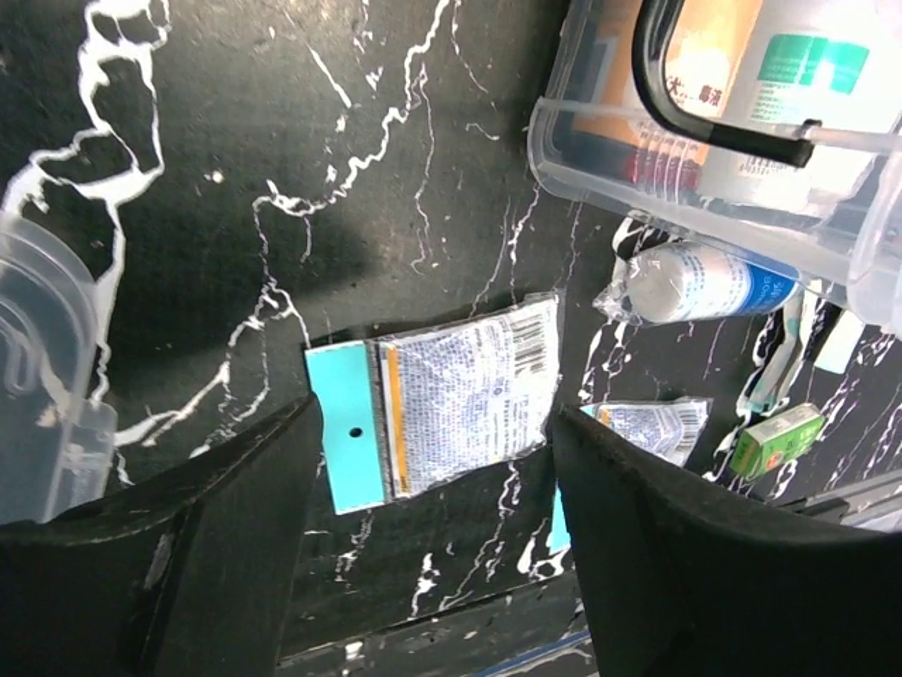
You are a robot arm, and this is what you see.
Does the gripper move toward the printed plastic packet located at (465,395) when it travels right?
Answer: Yes.
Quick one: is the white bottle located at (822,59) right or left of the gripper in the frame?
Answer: Right.
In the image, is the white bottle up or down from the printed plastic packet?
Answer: Up.
